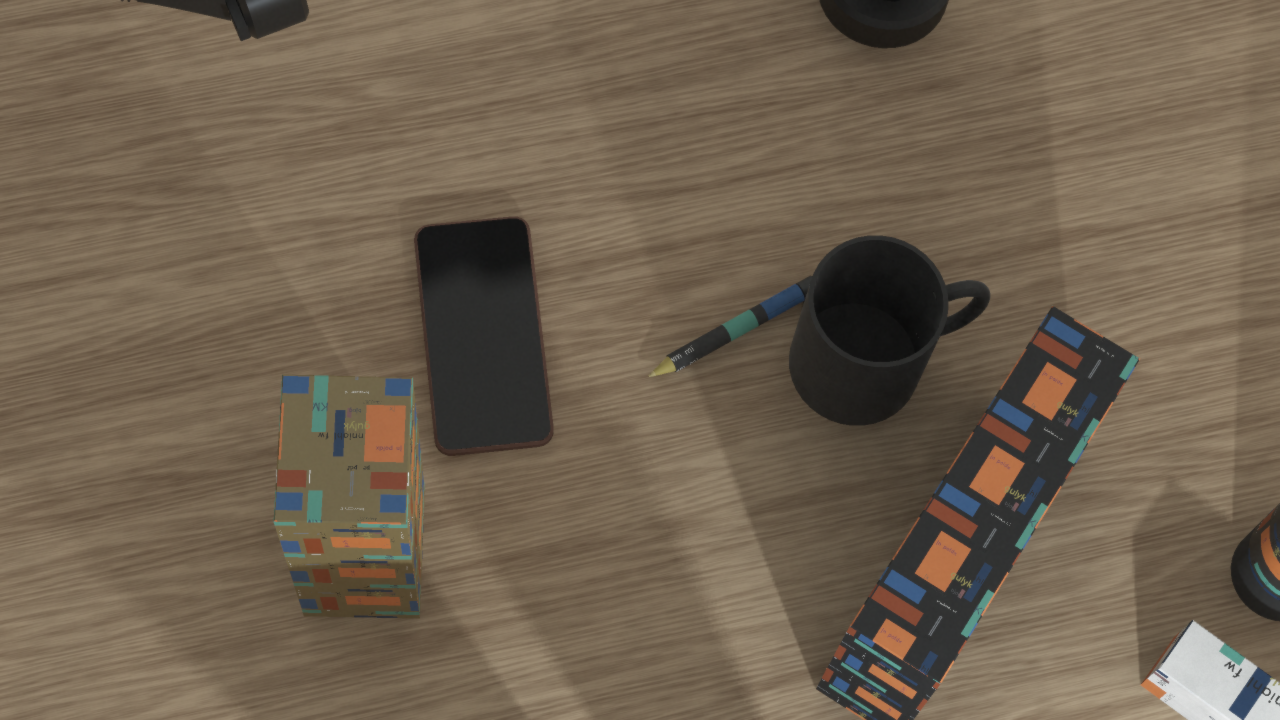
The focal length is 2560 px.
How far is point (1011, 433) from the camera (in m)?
1.42
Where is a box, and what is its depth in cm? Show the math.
Position in the image: (977, 521)
Edges: (932, 496), (1021, 551)
Span in the image = √((1021 - 932)² + (551 - 496)²) = 105 px
Real span ≈ 5.7 cm
Distance = focal length · real span / span in the image = 2560 · 5.7 / 105 = 139.0 cm
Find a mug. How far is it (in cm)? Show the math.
Position in the image: (874, 323)
Edges: (813, 275), (924, 369)
Span in the image = √((924 - 813)² + (369 - 275)²) = 145 px
Real span ≈ 8.9 cm
Distance = focal length · real span / span in the image = 2560 · 8.9 / 145 = 157.1 cm
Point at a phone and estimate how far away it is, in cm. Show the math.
Position in the image: (483, 336)
Edges: (472, 220), (495, 451)
Span in the image = √((495 - 472)² + (451 - 220)²) = 232 px
Real span ≈ 15.2 cm
Distance = focal length · real span / span in the image = 2560 · 15.2 / 232 = 167.7 cm
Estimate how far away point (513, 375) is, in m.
1.58
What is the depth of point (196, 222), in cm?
161.0
